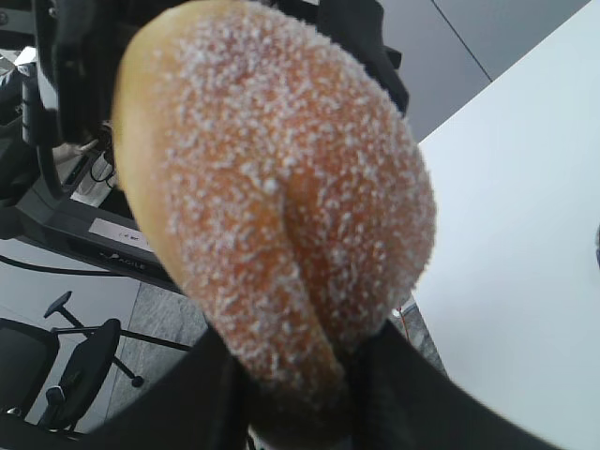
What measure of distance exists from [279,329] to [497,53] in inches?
69.19

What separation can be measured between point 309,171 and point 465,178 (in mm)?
589

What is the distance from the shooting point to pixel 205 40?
7.9 centimetres

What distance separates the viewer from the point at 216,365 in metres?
0.082

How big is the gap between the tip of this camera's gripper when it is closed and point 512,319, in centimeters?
39.7

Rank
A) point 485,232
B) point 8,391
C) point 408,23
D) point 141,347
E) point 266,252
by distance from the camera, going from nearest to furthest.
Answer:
point 266,252
point 485,232
point 408,23
point 8,391
point 141,347

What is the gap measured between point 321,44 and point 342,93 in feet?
0.036

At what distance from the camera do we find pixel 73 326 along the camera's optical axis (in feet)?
7.490

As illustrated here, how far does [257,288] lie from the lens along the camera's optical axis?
0.074m

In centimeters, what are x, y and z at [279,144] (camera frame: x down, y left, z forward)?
(-1.0, 0.4, 7.4)

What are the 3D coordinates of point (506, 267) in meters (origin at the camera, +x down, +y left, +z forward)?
(0.064, -0.216, 0.490)

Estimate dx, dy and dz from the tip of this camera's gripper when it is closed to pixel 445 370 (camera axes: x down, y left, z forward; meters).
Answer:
(0.141, -0.147, 0.350)

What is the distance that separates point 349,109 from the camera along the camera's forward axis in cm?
7.6

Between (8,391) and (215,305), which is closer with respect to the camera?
(215,305)

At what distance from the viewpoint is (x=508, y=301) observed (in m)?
0.465

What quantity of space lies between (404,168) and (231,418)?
0.051 metres

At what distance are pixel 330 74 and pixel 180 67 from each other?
0.025 meters

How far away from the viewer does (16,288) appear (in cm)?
250.6

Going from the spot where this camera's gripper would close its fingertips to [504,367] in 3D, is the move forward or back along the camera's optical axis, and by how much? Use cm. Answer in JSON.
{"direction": "forward", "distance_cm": 30.5}

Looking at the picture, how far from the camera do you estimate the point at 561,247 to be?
0.459m

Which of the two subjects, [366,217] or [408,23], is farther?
[408,23]

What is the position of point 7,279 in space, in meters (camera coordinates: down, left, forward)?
(0.391, 1.592, 2.503)

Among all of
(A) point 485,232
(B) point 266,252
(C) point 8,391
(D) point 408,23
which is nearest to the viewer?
(B) point 266,252

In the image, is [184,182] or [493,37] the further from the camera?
[493,37]

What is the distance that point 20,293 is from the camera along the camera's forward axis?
8.216 feet

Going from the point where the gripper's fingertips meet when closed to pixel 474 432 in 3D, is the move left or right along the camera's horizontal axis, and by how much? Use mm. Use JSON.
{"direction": "right", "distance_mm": 24}

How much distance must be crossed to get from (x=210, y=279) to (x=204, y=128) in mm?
25
